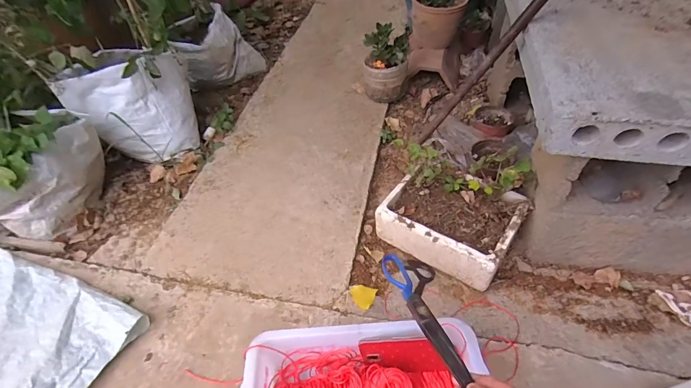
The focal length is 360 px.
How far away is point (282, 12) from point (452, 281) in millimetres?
1773

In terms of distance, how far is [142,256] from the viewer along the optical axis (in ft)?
3.069

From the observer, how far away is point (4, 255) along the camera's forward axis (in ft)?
3.097

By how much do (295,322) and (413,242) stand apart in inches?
13.07

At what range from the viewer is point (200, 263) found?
91.7cm

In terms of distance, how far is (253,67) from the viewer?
153.1cm

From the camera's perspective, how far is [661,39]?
27.52 inches

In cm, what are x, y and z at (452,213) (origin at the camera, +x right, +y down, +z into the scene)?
(26.0, 4.7, 87.5)

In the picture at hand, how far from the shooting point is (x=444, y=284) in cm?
85.0

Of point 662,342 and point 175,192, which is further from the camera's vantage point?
point 175,192

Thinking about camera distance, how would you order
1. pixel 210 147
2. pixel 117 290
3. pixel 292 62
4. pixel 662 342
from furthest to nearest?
pixel 292 62, pixel 210 147, pixel 117 290, pixel 662 342

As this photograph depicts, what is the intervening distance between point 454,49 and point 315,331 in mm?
1387

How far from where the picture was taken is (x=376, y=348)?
0.677 m

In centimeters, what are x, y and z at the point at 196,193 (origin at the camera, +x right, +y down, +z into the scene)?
(-44.8, -0.2, 108.1)

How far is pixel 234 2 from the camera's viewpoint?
5.280ft

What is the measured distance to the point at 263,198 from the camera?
1054 mm

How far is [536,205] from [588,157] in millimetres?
256

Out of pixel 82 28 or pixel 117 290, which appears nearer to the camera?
pixel 117 290

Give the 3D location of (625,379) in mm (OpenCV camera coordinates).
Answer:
(532, 354, 681)

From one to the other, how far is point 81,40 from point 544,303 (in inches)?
61.42

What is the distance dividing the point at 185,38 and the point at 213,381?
4.380 feet

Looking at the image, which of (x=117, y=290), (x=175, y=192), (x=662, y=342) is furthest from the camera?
(x=175, y=192)

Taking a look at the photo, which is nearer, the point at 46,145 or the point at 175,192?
the point at 46,145
